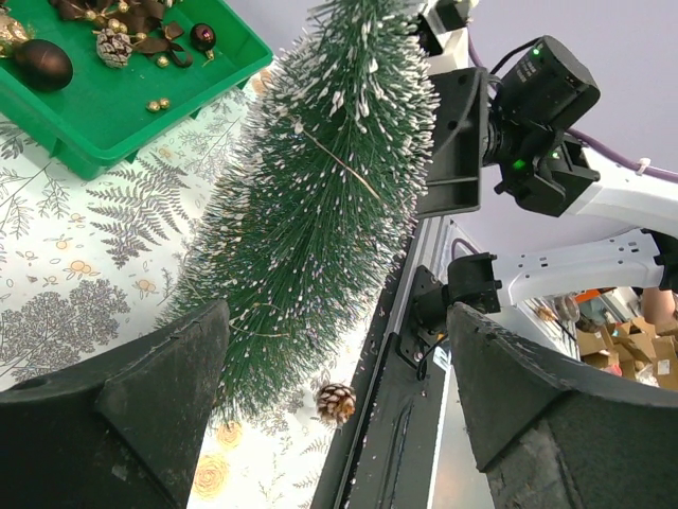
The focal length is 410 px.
Compare the depth of point (468, 487) and point (510, 437). Which is farther?
point (468, 487)
Find the distance between point (433, 373) and the camera. Measure in inches.
25.3 in
Which is the more distant of point (256, 296) and point (264, 34)?
point (264, 34)
